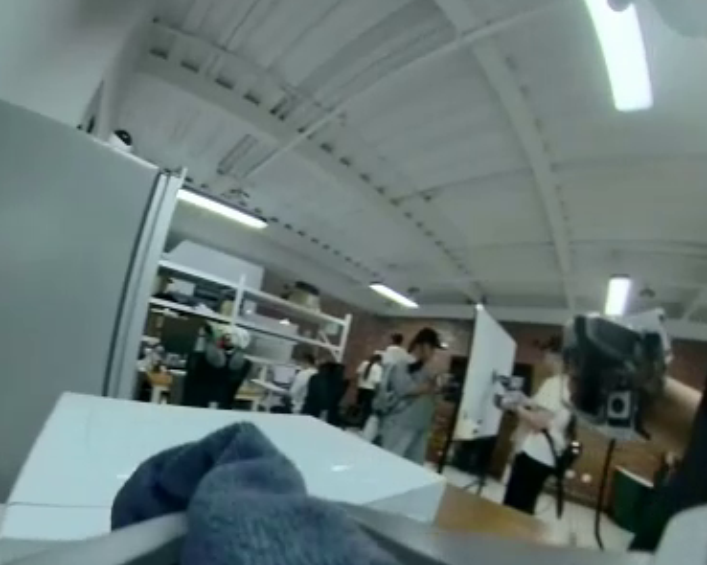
From where the picture was taken, the surface at <430, 142> is about two hundred twenty-six centimetres away.
The straight-line distance between the surface at <10, 454> and the surface at <418, 142> is two hundred seventy-one centimetres.
The surface at <148, 171> is at a depth of fifty-two centimetres.
